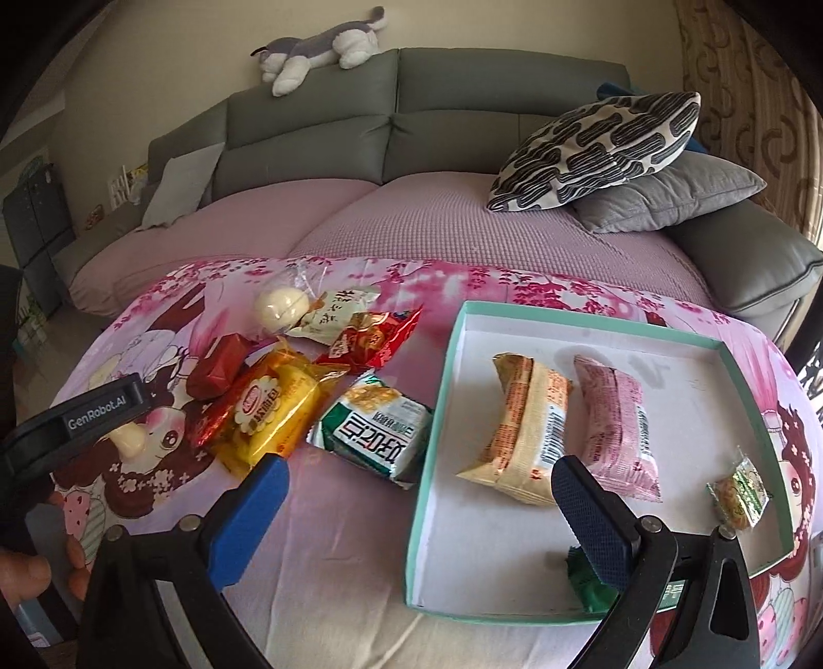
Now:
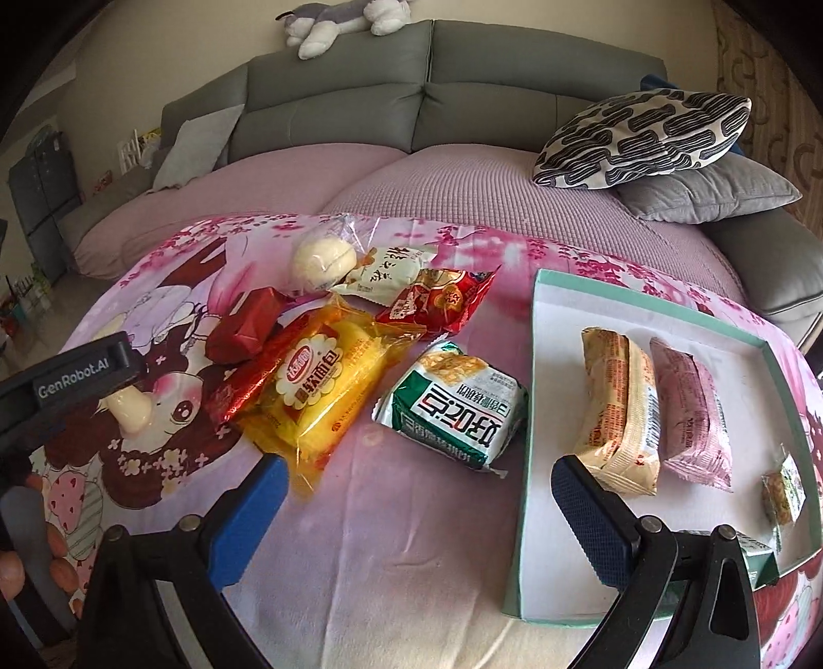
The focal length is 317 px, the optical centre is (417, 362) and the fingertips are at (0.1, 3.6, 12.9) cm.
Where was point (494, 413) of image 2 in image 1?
[401, 435]
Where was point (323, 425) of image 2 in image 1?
[269, 447]
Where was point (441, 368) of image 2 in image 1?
[362, 399]
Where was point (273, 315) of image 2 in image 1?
[240, 357]
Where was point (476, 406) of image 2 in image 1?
[386, 430]
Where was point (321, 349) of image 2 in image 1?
[267, 388]
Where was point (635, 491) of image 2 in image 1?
[541, 502]
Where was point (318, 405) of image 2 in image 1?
[264, 432]
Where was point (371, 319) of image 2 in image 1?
[306, 361]
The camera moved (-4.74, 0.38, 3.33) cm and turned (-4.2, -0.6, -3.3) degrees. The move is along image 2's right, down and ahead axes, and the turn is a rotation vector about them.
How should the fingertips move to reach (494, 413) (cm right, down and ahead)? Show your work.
Same point in image 1: (401, 435)
Lens distortion: small
Without the rotation = (401, 435) rotated by (4.2, 0.6, 3.3) degrees = (401, 410)
Parallax in x = 401 - 494 = -93 px
Pixels from centre = 401 - 417 = -16 px
Depth = (focal length * move right - pixels from centre * move ahead) / parallax = (317 * (-4.74) - (-16) * 3.33) / (-93) = (-1502.58 - (-53.28)) / (-93) = -1449.3 / (-93) = 15.6 cm
Right of the camera = (x - centre x) * depth / focal length = (494 - 417) * 15.6 / 317 = 3.8 cm
Down from the camera = (y - centre y) * depth / focal length = (413 - 362) * 15.6 / 317 = 2.5 cm
From the fingertips = (right, down, depth) - fingertips = (3.8, 2.5, 15.6) - (0.1, 3.6, 12.9) = (3.7, -1.1, 2.7) cm
Would the fingertips close on that exact spot? no
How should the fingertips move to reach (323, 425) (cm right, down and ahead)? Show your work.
Same point in image 1: (269, 447)
Lens distortion: too large to triangulate
Depth by eye: about 15.1 cm
Right of the camera: about -4.7 cm
Down from the camera: about 3.1 cm
From the fingertips = (right, down, depth) - fingertips = (-4.7, 3.1, 15.1) - (0.1, 3.6, 12.9) = (-4.8, -0.5, 2.2) cm
Would the fingertips close on that exact spot? no
